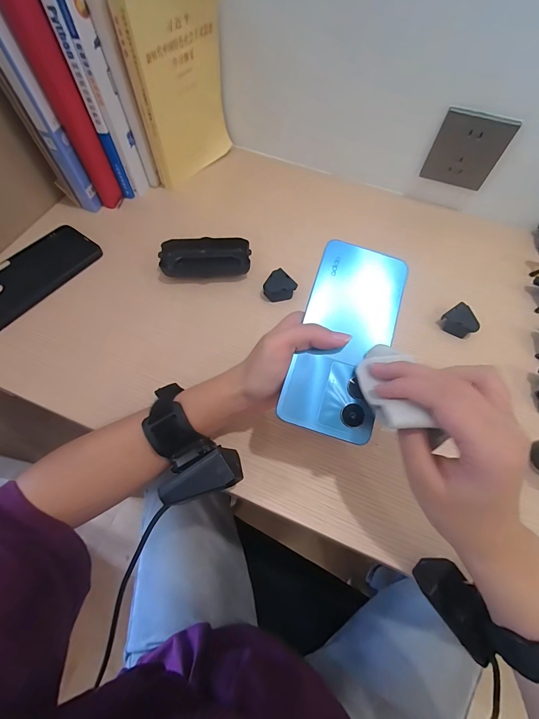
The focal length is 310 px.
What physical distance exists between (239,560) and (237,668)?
176 millimetres

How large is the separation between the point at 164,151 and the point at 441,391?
18.20 inches

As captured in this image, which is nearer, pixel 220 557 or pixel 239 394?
pixel 239 394

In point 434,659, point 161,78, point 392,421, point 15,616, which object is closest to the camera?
point 392,421

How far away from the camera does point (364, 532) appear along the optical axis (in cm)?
27.9

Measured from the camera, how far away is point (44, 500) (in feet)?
0.798

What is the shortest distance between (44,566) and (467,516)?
0.305 meters

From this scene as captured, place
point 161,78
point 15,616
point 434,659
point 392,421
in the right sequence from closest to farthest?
point 392,421
point 15,616
point 161,78
point 434,659

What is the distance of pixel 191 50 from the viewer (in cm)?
38.9

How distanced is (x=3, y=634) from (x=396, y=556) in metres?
0.294

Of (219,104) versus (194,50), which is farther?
(219,104)

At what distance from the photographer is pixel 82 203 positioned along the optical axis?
1.453 ft

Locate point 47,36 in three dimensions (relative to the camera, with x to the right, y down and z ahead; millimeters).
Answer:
(-221, -322, 308)

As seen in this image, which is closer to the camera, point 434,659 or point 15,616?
point 15,616

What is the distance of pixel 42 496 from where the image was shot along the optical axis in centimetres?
24.3

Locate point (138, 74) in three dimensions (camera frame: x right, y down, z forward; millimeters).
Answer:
(-149, -325, 352)

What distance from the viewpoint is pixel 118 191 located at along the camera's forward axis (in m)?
0.448

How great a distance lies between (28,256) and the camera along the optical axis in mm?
397

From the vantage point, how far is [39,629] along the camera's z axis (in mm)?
226

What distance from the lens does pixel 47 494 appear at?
9.59 inches

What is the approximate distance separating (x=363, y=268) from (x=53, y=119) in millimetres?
394

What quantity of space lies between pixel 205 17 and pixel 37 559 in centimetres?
59.9

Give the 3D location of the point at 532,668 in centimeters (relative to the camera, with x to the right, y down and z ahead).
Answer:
(16.0, 18.8, 18.8)
